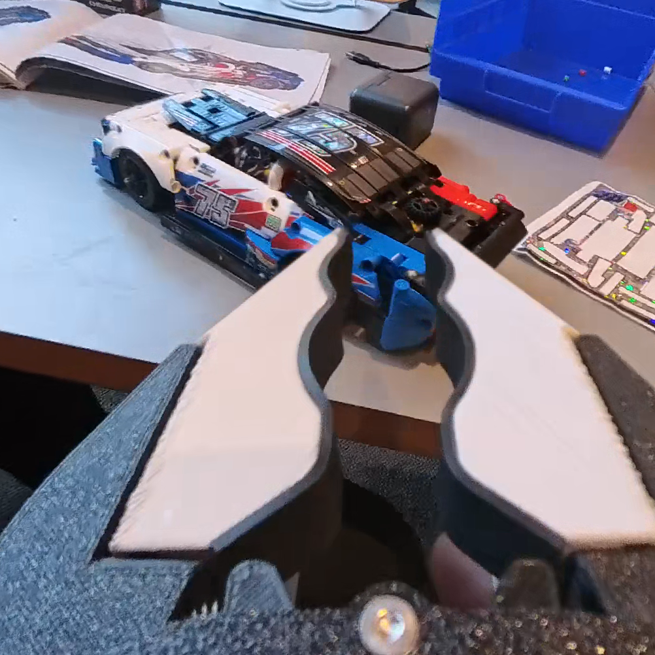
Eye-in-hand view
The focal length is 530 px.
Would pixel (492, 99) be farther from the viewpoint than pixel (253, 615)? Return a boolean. True
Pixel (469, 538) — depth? About 0.074 meters.
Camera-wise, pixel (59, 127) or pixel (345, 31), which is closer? Pixel (59, 127).
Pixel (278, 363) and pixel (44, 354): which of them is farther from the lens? Pixel (44, 354).
